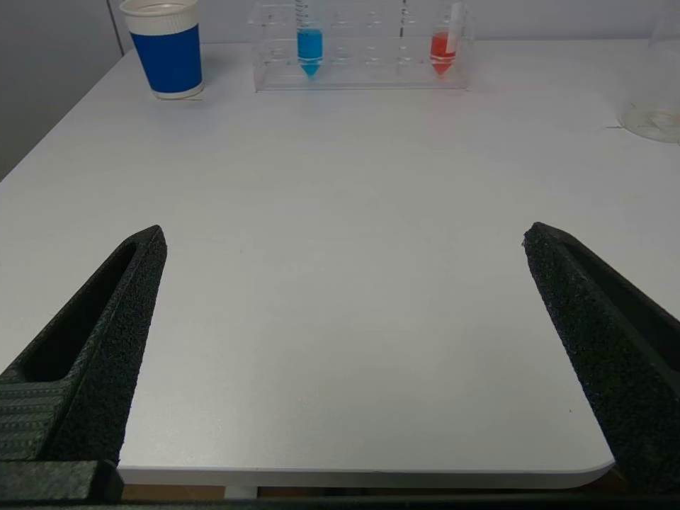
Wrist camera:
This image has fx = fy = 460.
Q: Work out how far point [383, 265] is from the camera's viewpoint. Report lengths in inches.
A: 11.9 in.
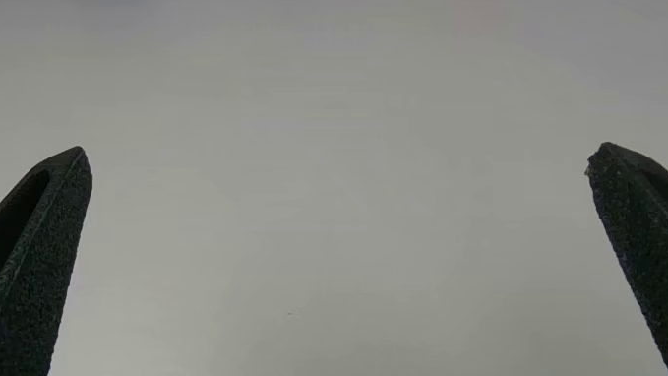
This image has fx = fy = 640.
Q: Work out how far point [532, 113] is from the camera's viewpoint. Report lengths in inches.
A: 14.0 in.
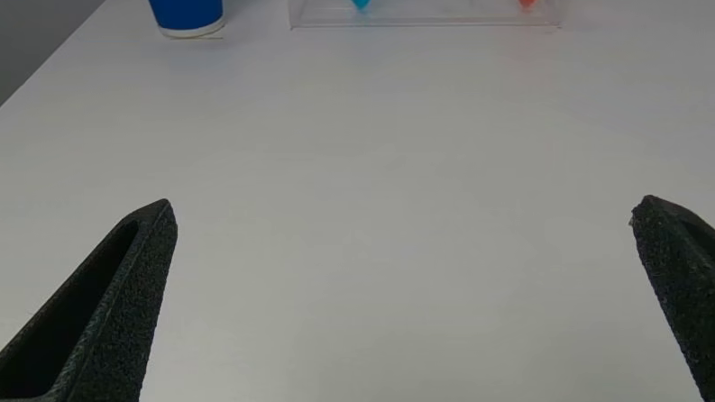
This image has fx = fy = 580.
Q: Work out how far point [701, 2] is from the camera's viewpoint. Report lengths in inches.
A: 21.6 in.
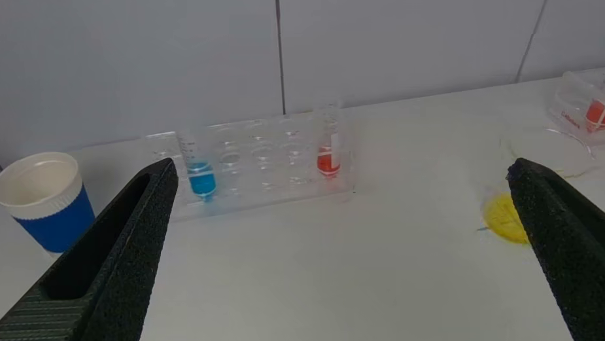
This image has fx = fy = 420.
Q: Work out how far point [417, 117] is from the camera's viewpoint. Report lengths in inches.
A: 24.5 in.
